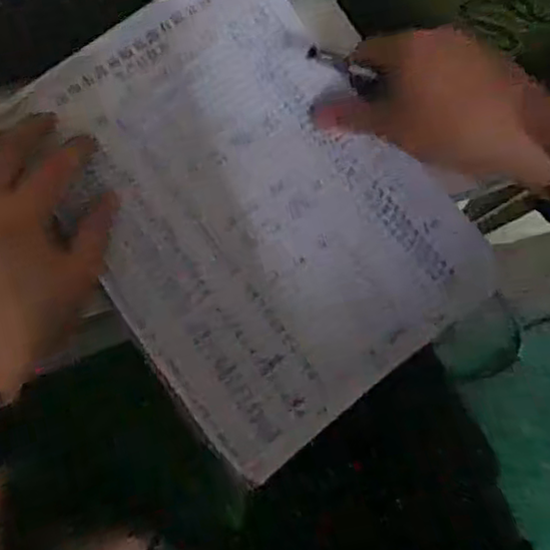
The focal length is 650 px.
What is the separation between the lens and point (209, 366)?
0.416 m

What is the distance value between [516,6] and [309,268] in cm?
26.5

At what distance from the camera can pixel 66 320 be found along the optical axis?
0.386m

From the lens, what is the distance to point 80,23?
16.93 inches

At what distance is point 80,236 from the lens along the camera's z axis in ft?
1.326

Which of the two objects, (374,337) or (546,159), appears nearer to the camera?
(546,159)

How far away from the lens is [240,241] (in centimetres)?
42.8

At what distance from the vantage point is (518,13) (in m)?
0.495

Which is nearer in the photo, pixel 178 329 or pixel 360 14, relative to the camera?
pixel 178 329

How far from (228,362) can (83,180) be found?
0.148m

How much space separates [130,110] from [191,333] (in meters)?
0.154

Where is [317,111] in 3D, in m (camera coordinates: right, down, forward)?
(0.028, -0.113, 0.443)

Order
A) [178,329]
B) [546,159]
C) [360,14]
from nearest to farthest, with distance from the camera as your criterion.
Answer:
1. [546,159]
2. [178,329]
3. [360,14]

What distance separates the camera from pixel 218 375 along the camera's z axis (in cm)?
41.7

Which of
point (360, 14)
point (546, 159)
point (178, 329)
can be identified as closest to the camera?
point (546, 159)

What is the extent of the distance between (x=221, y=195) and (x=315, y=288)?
0.279ft

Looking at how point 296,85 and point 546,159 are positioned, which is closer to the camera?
point 546,159

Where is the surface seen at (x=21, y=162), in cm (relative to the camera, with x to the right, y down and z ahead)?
(-16.2, -7.1, 39.4)

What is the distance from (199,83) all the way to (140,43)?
0.169 feet

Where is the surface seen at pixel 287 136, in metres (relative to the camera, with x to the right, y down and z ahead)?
(0.007, -0.095, 0.439)

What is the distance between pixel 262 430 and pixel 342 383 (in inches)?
2.26

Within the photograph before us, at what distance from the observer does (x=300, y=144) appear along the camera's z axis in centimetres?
44.0

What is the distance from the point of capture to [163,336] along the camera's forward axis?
412 mm
